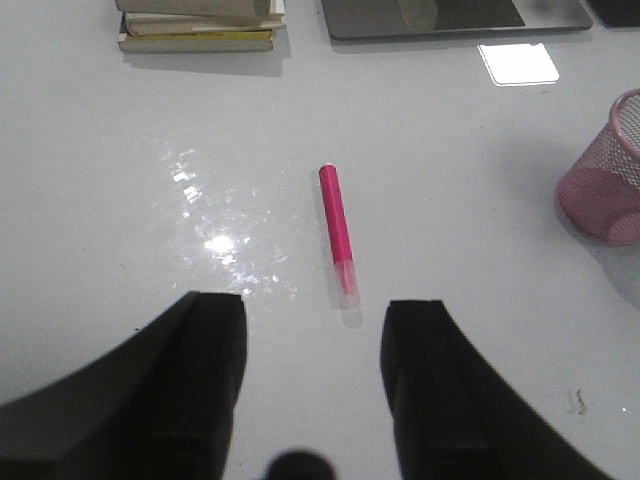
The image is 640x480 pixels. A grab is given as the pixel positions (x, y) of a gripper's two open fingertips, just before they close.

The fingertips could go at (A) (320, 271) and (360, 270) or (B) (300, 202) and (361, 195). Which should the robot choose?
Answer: B

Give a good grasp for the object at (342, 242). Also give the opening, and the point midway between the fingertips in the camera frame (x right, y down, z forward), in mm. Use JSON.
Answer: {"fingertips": [[314, 228], [358, 224]], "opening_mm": 37, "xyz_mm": [13, 7, 402]}

